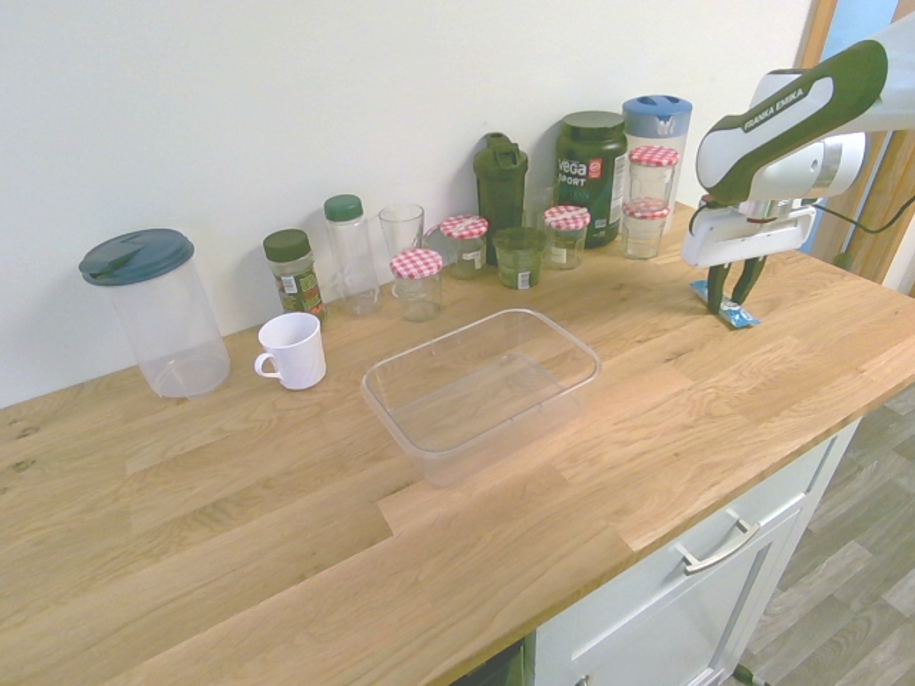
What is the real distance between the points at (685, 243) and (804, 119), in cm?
28.6
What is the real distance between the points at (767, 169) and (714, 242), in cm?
19.0
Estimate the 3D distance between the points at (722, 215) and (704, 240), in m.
0.042
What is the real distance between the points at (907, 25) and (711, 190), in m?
0.232
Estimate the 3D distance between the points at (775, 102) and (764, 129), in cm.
2.6
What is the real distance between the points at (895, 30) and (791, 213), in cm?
35.3
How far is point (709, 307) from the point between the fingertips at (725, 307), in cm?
3.2
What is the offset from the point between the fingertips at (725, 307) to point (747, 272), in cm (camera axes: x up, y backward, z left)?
5.3, 3.3, -1.7
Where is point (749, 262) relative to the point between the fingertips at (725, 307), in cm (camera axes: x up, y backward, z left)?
6.6, 4.3, -1.6
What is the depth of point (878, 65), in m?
0.450
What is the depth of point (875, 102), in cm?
46.0
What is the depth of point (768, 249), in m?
0.818
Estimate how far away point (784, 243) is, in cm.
82.0
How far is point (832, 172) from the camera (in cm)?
62.0
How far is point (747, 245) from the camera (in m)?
0.801
